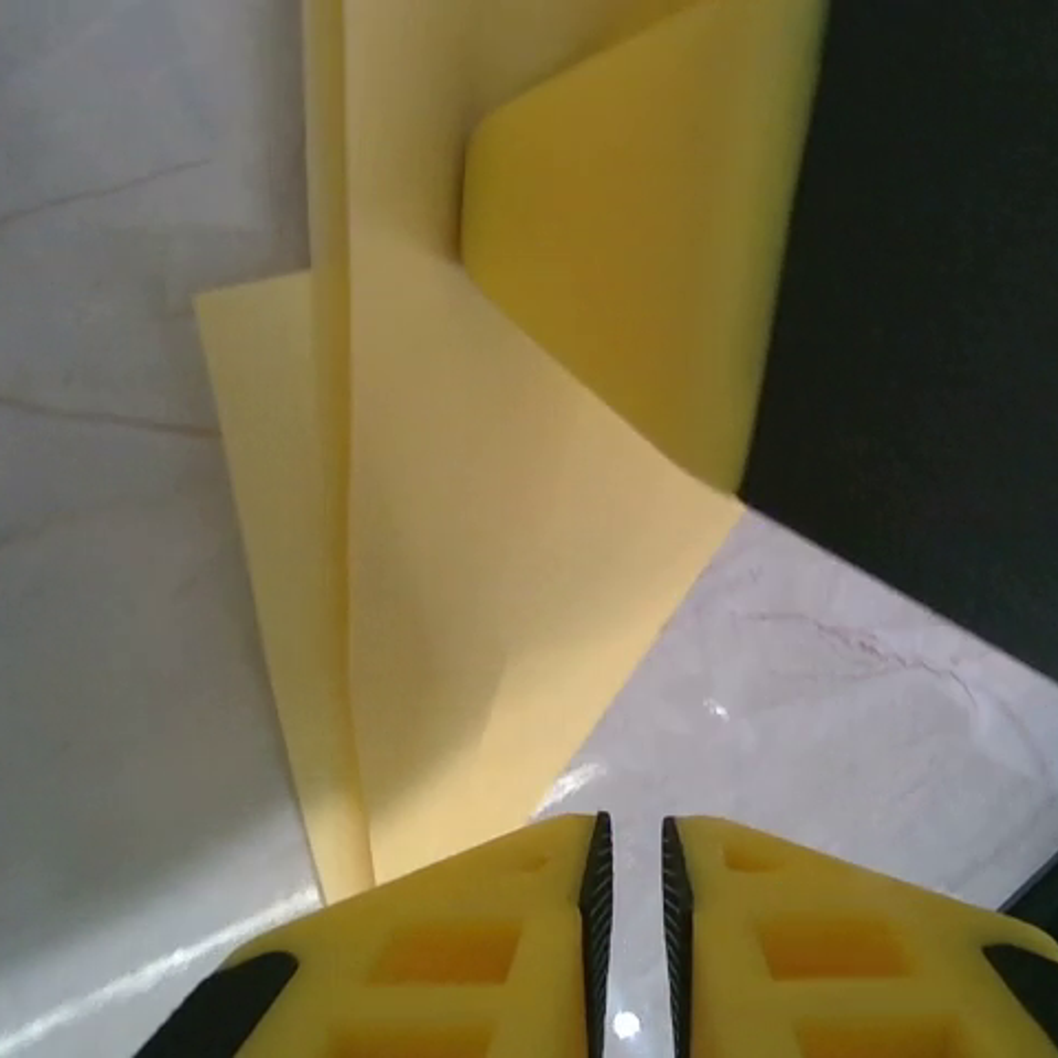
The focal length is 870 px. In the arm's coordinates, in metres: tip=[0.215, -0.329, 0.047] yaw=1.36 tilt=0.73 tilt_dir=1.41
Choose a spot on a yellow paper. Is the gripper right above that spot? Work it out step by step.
Yellow paper: pixel (256, 325)
Where the gripper would land: (485, 735)
Error right in the image ≈ -0.020 m
Error up in the image ≈ 0.056 m
Image right, in the arm's axes = (cos(yaw), sin(yaw)) = (cos(1.36), sin(1.36)) = (0.209, 0.978)
Image up, in the arm's axes = (-sin(yaw), cos(yaw)) = (-0.978, 0.209)
Move = error right × image right + error up × image up = -0.020 × (0.209, 0.978) + 0.056 × (-0.978, 0.209) = (-0.059, -0.008) m
Target = tip + move = (0.215, -0.329) + (-0.059, -0.008) = (0.156, -0.337) m
Length of the move = √((-0.059)² + (-0.008)²) = 0.060 m
Lined up (within 0.02 m)? 0.060 ≥ 0.02, so no
